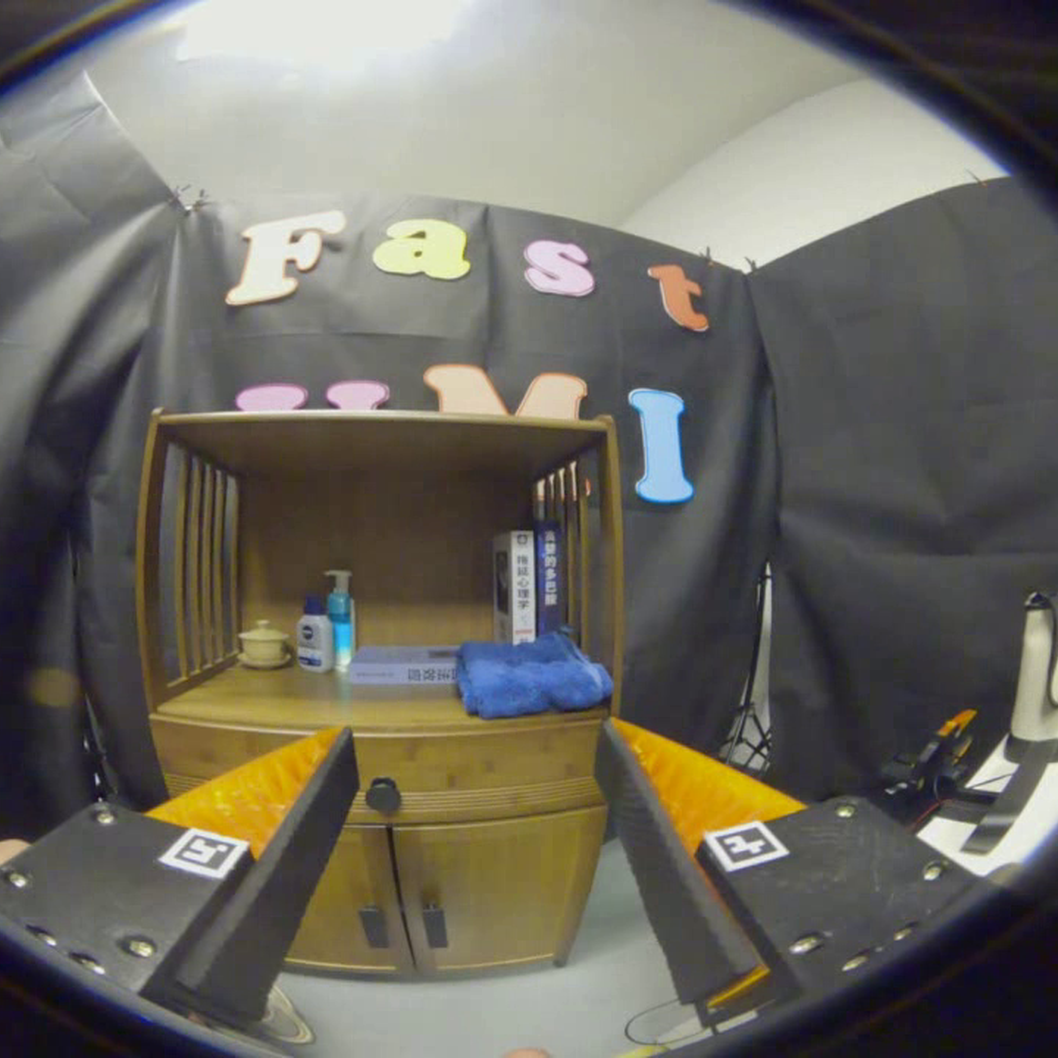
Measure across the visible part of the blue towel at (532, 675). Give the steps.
Real size ≈ 16.8 cm
Edges: (459, 683), (602, 668)
Size in pixels = √((602 − 459)² + (683 − 668)²) = 144 px
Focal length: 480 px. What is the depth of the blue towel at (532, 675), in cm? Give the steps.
Depth = focal length × real size ÷ size in pixels = 480 × 16.8 ÷ 144 = 56.0 cm
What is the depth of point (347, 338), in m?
0.88
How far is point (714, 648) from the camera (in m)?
1.14
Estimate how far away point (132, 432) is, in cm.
75.0
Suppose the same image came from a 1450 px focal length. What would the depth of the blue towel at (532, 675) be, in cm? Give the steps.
Depth = focal length × real size ÷ size in pixels = 1450 × 16.8 ÷ 144 = 169.2 cm
